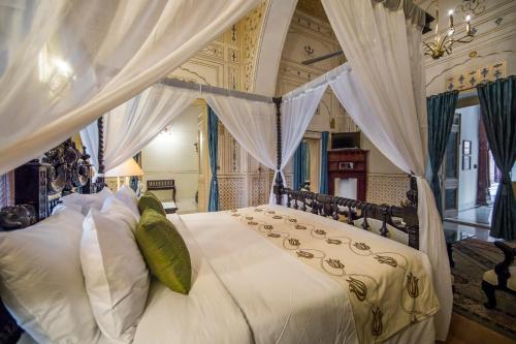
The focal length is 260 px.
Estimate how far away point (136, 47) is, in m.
0.92
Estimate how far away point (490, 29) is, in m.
3.11
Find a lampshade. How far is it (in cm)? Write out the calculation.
Pixel: (125, 169)
Endpoints: (104, 174), (139, 167)
Size in pixels = √((139 - 104)² + (174 - 167)²) = 36 px
Actual size ≈ 39.4 cm
Distance = focal length · actual size / size in pixels = 260 · 39.4 / 36 = 284.6 cm
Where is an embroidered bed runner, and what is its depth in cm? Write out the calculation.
Pixel: (353, 266)
Endpoints: (233, 210), (433, 313)
Size in pixels = √((433 - 233)² + (313 - 210)²) = 225 px
Actual size ≈ 115.9 cm
Distance = focal length · actual size / size in pixels = 260 · 115.9 / 225 = 133.9 cm
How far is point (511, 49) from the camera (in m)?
2.94
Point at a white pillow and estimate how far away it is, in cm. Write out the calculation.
Pixel: (114, 270)
Endpoints: (106, 199), (122, 341)
Size in pixels = √((122 - 106)² + (341 - 199)²) = 143 px
Actual size ≈ 52.1 cm
Distance = focal length · actual size / size in pixels = 260 · 52.1 / 143 = 94.7 cm
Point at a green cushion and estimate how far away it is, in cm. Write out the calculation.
Pixel: (164, 251)
Endpoints: (144, 211), (187, 293)
Size in pixels = √((187 - 144)² + (293 - 211)²) = 93 px
Actual size ≈ 39.9 cm
Distance = focal length · actual size / size in pixels = 260 · 39.9 / 93 = 111.5 cm
